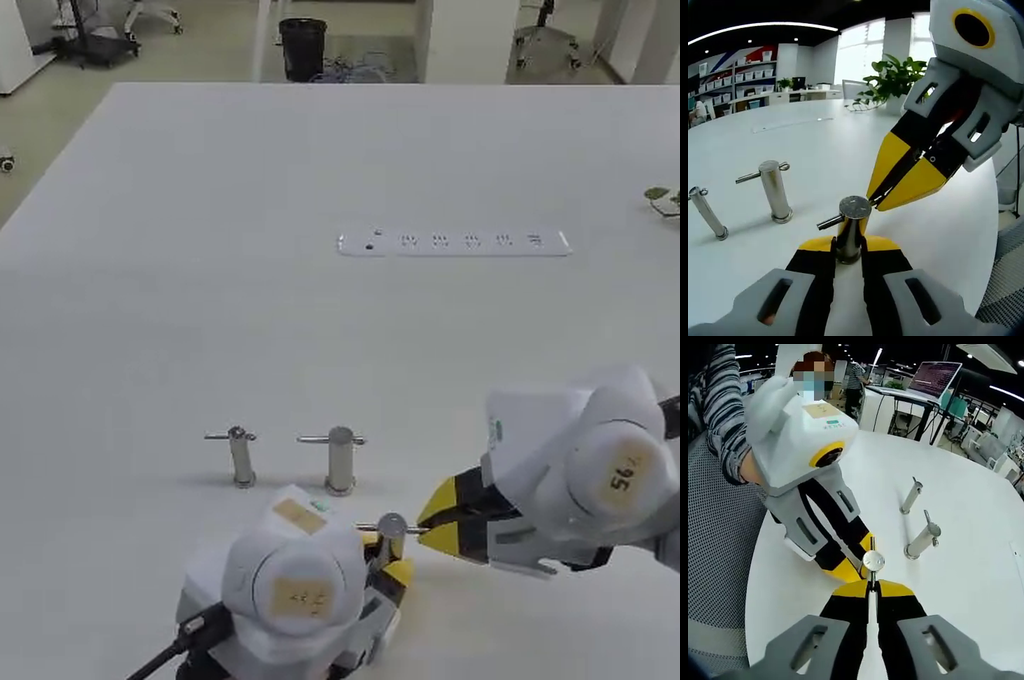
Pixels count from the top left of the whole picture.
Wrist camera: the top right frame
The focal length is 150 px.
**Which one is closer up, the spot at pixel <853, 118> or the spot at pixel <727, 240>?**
The spot at pixel <727, 240>, by the look of it.

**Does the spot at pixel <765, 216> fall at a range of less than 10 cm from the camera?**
No

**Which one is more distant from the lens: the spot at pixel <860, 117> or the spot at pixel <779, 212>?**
The spot at pixel <860, 117> is more distant.

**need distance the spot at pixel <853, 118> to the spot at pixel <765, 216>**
Around 51.1 cm, point to point.

